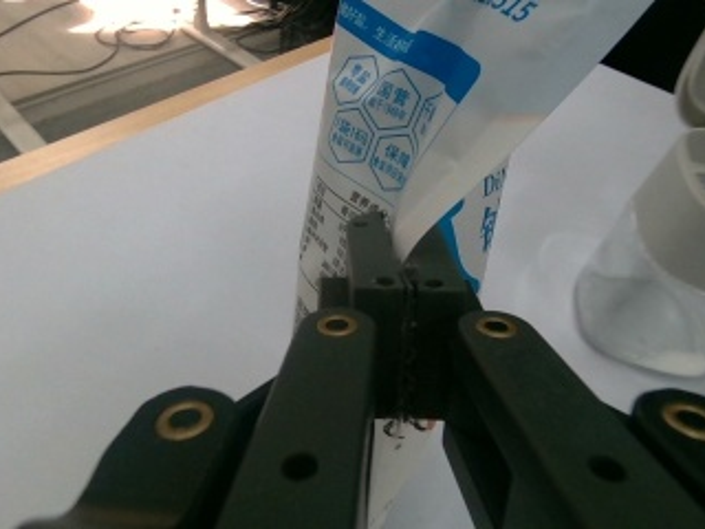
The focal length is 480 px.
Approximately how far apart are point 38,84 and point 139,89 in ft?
1.012

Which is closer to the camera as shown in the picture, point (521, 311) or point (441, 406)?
point (441, 406)

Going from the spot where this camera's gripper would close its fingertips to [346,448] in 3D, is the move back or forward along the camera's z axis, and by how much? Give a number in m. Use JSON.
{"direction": "back", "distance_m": 0.058}

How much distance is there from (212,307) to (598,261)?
21.4 centimetres

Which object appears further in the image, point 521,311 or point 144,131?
point 144,131

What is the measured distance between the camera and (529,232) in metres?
0.321

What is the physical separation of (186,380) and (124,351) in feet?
0.115

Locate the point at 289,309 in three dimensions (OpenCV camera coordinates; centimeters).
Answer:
(-3.4, 2.4, 25.8)

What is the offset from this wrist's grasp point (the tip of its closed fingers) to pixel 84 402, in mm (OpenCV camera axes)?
(-130, 59, 101)

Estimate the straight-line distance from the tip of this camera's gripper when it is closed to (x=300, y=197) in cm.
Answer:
21.7

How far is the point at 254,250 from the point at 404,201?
0.607 feet

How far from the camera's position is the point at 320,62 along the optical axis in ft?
1.448

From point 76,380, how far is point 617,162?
407mm

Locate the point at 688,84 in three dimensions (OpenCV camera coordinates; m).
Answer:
(0.160, -0.086, 0.225)

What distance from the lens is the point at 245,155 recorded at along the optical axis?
1.119 feet

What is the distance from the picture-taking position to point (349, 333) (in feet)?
0.248

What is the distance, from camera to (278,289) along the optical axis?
26.6 cm

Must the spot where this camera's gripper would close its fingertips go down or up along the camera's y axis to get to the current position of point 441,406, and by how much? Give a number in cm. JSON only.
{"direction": "down", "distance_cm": 2.5}

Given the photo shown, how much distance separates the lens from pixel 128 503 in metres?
0.049

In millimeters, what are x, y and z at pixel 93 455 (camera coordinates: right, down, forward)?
(-108, 79, 199)

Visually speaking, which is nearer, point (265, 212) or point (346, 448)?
point (346, 448)

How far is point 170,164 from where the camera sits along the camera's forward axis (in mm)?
327

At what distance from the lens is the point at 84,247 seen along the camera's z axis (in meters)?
0.271

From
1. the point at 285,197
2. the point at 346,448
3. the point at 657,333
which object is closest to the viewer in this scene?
the point at 346,448

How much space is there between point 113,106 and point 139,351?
1543 millimetres

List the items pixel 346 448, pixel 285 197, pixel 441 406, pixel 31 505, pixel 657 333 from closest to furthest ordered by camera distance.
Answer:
1. pixel 346 448
2. pixel 441 406
3. pixel 31 505
4. pixel 657 333
5. pixel 285 197

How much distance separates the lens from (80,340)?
23.2cm
